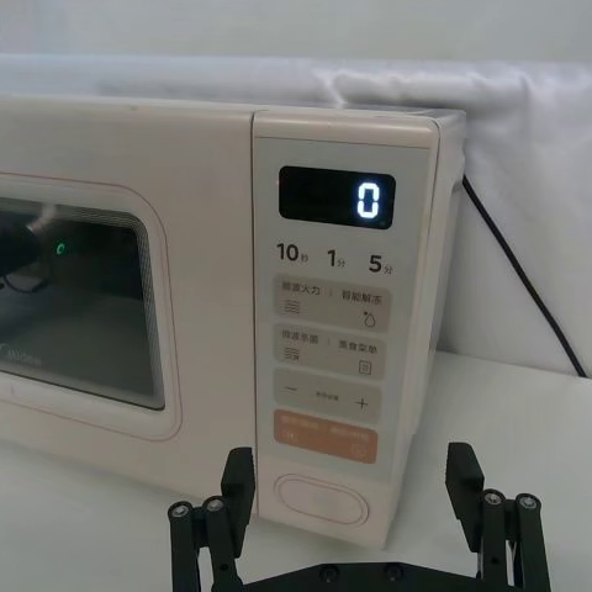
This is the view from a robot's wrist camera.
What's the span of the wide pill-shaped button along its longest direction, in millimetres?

57

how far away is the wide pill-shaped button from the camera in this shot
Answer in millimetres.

283

